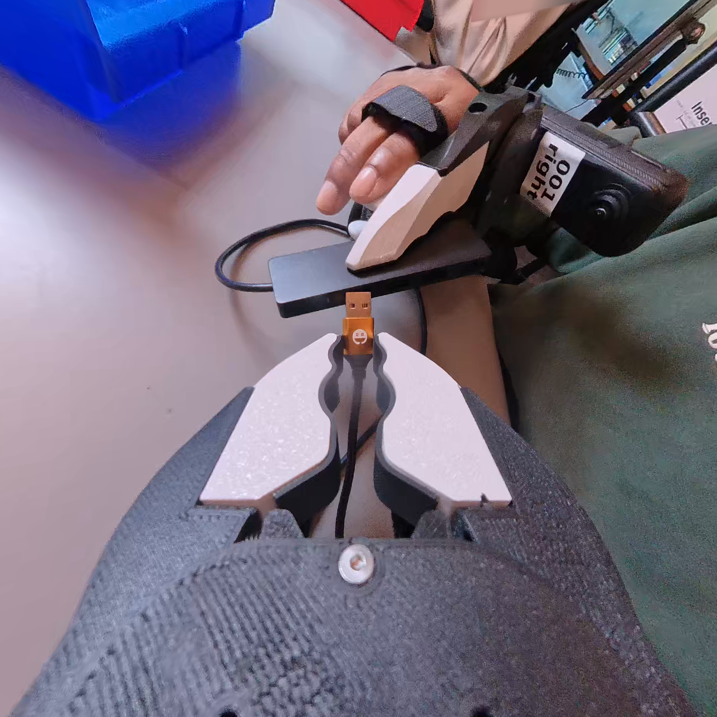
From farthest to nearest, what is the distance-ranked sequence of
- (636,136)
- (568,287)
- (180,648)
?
(636,136) > (568,287) > (180,648)

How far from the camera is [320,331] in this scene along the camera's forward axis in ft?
0.672

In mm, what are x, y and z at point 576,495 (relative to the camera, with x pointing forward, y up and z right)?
(222, -101, 161)

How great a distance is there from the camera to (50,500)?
4.60 inches

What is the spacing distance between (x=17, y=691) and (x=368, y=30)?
2.181ft

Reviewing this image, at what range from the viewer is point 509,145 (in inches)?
6.19

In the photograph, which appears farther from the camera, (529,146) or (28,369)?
(529,146)

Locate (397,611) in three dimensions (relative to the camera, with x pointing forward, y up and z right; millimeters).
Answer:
(45, -38, 6)

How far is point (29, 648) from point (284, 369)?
12.8cm

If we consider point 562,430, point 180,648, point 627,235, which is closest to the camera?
point 180,648

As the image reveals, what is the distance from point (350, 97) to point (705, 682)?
0.537 m

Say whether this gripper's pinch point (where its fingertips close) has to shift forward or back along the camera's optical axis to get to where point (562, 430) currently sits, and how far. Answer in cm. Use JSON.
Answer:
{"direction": "forward", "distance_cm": 9.5}

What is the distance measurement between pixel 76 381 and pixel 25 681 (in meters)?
0.103

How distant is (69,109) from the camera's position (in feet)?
0.576

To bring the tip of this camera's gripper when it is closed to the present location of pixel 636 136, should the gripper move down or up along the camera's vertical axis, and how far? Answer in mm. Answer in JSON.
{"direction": "up", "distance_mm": 221}

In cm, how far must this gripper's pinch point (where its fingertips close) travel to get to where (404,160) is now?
8.9

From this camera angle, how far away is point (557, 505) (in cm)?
6.3

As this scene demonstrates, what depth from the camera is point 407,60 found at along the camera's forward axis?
45.2 centimetres

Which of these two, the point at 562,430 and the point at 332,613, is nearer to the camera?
the point at 332,613

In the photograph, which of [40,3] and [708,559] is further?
[708,559]

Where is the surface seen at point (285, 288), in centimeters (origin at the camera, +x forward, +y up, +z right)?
(13.8, 3.2, -3.3)

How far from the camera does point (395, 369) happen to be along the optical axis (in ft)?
0.340

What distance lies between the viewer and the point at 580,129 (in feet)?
0.570

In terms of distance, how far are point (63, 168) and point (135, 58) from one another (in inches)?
2.72

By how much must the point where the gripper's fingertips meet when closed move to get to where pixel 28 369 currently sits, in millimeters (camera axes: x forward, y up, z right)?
(-17, -14, -139)

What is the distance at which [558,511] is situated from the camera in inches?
2.43

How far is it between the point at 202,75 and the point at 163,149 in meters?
0.096
